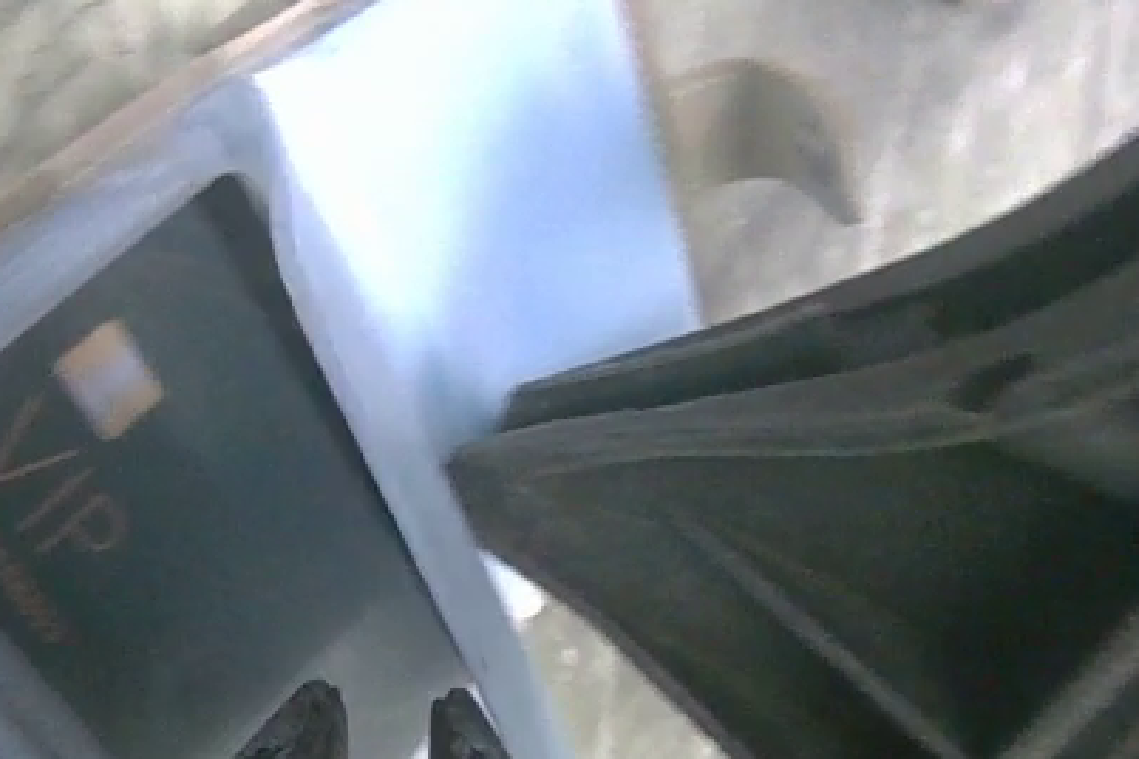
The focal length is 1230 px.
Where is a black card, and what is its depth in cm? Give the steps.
Position in the image: (126, 482)
Endpoints: (10, 637), (322, 384)
Size in pixels = √((322 − 10)² + (637 − 384)²) = 402 px
Physical size ≈ 5.3 cm
Depth = focal length × physical size / size in pixels = 1230 × 5.3 / 402 = 16.2 cm
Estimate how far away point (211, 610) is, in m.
0.163
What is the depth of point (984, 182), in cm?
29.9
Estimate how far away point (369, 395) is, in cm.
17.4
